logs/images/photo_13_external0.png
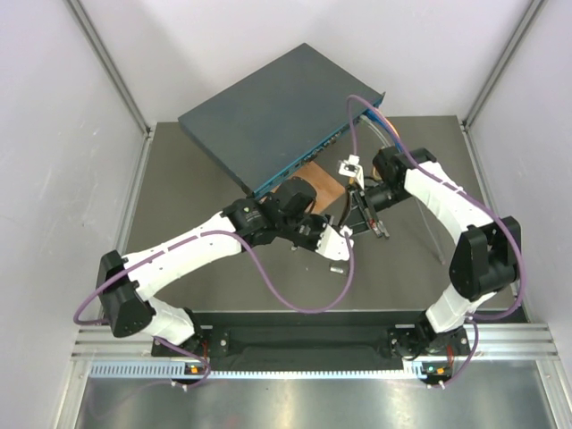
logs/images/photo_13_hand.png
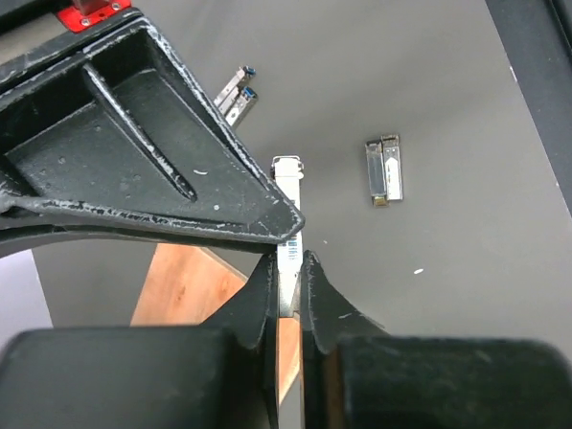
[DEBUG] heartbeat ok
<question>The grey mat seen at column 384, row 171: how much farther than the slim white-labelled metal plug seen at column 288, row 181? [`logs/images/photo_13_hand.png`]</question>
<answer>About 19.3 centimetres</answer>
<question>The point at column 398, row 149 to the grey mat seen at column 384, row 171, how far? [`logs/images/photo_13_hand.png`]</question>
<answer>About 2.1 centimetres</answer>
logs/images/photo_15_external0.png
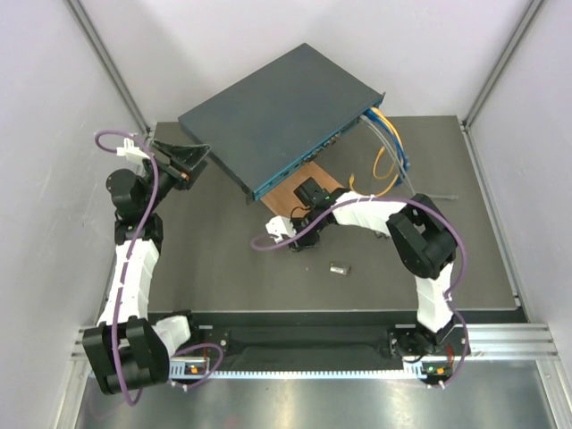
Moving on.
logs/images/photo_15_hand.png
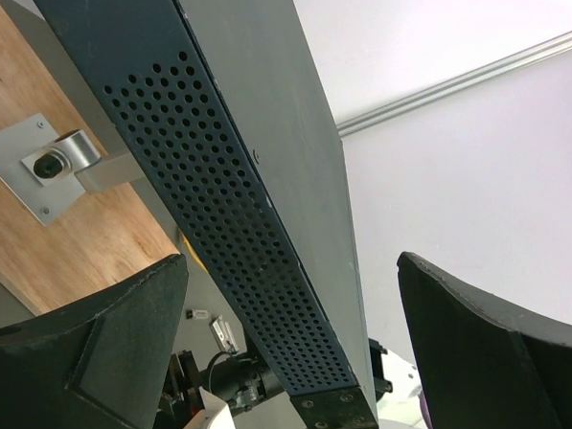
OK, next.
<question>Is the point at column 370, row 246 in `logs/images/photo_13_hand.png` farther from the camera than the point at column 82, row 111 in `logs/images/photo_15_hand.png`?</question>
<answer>No</answer>
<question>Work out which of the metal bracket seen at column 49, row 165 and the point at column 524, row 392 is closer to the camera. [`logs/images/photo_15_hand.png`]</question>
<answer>The point at column 524, row 392</answer>
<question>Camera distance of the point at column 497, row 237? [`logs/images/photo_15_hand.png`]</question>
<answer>About 86.3 centimetres</answer>
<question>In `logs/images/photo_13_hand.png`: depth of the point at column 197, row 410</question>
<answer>About 3.4 centimetres</answer>
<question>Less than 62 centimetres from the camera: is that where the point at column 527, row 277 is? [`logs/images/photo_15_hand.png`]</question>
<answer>No</answer>
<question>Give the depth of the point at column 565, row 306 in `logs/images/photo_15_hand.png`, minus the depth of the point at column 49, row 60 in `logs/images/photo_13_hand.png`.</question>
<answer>70.2 centimetres</answer>
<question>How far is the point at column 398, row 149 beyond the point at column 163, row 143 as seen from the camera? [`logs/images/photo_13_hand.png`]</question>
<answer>About 20.0 centimetres</answer>
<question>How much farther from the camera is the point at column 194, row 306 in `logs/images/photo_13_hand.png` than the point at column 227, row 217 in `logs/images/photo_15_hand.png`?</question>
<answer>28.3 centimetres</answer>
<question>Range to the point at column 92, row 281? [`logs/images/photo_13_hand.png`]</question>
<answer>About 54.0 centimetres</answer>
